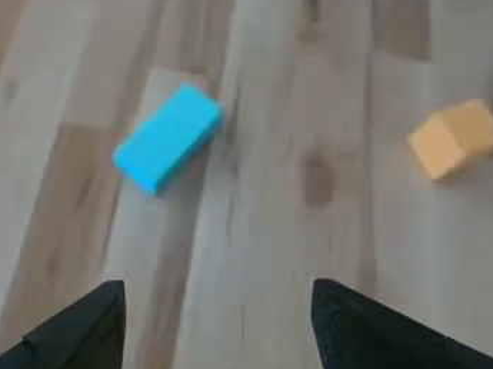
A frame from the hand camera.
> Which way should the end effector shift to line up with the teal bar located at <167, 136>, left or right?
That's left.
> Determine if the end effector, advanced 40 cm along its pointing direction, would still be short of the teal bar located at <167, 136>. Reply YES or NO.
NO
